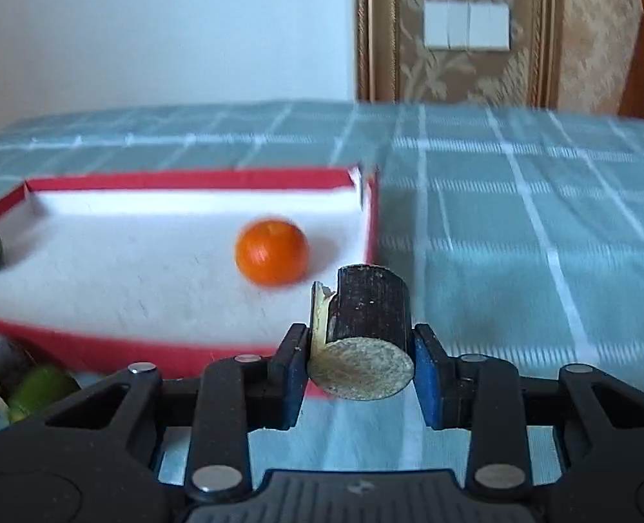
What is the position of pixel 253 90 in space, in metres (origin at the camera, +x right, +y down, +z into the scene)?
(-0.142, -0.341, 0.924)

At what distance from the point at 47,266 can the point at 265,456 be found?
23.6cm

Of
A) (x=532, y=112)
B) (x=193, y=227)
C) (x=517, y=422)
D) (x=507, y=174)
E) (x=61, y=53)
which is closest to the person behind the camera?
(x=517, y=422)

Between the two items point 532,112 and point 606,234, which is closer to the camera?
point 606,234

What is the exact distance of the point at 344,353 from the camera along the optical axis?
12.7cm

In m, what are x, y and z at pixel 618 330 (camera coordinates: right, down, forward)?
(0.166, 0.042, 0.234)

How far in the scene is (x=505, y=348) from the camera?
235 mm

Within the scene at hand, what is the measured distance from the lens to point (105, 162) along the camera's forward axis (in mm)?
509

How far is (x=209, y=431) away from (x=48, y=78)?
1067 millimetres

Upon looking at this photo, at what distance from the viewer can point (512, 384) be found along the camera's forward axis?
3.23 inches

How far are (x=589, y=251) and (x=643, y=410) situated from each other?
0.270 m

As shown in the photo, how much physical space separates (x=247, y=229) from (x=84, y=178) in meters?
0.197

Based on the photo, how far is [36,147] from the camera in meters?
0.592

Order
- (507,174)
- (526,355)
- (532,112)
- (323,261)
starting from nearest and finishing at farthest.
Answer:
1. (526,355)
2. (323,261)
3. (507,174)
4. (532,112)

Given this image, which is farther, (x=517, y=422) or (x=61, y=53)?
(x=61, y=53)

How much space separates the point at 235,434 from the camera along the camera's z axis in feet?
0.230

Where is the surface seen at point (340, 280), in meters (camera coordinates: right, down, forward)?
(0.005, 0.006, 0.142)

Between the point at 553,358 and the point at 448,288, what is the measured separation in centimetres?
8.0

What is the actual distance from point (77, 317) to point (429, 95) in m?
0.783

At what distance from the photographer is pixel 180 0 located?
2.676ft

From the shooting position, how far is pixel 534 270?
0.953 ft

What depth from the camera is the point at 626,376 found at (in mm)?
205
